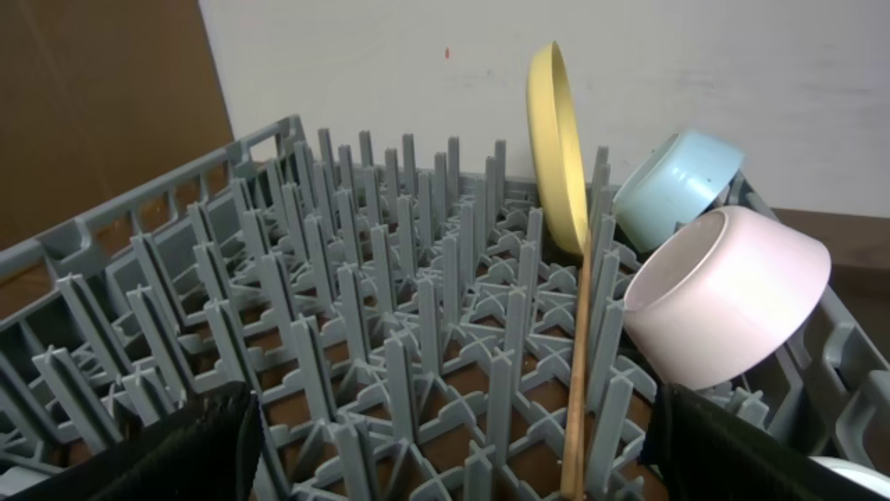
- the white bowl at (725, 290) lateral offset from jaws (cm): 13.9 right
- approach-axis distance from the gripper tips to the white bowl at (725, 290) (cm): 12.2
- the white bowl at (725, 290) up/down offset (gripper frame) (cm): 4.4 down
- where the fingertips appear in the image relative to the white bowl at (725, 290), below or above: below
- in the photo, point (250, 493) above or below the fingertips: below
